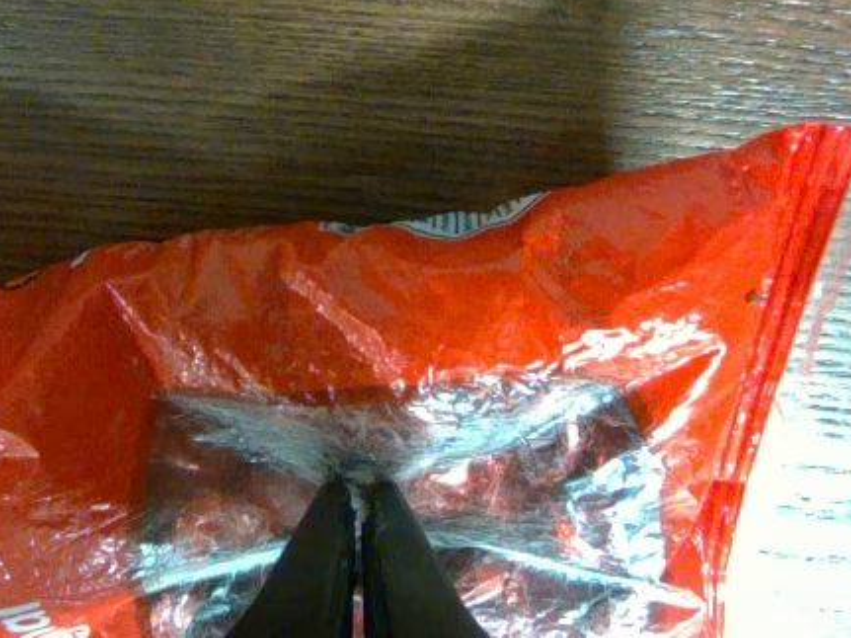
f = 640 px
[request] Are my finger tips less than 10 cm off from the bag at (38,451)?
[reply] yes
